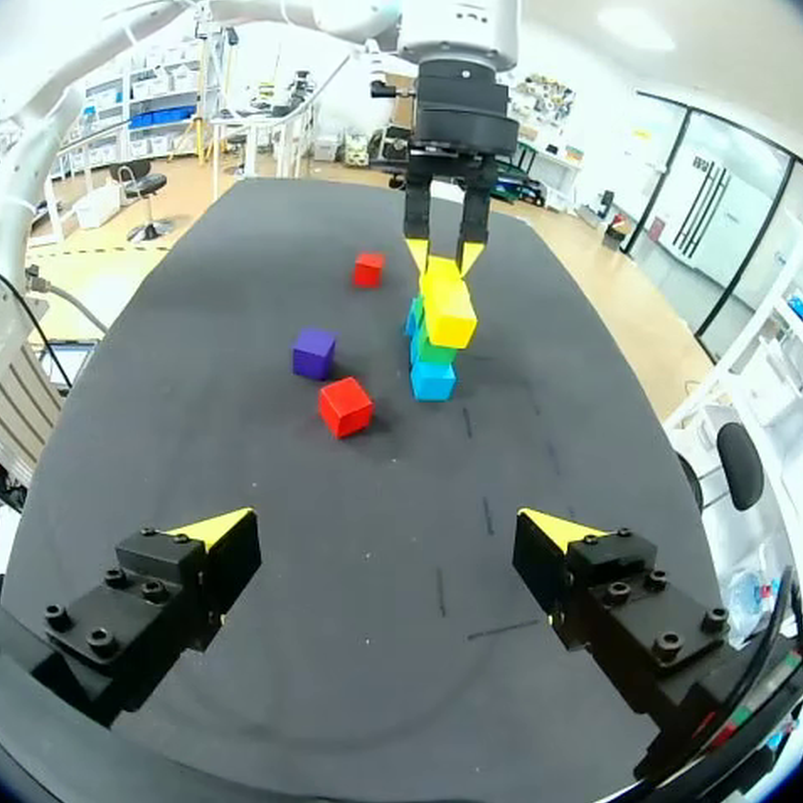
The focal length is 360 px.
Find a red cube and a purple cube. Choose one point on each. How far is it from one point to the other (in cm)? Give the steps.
Red cube: at (345, 406), depth ≈ 26.1 cm
Purple cube: at (312, 356), depth ≈ 28.9 cm
Difference across the image ≈ 5.2 cm
Depth difference = 28.9 - 26.1 = 2.8 cm
Total distance = sqrt(difference across the image^2 + depth difference^2) = sqrt(5.2^2 + 2.8^2) = 5.9 cm
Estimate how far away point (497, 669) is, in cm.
17.7
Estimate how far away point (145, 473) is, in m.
0.213
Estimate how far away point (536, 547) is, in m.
0.086
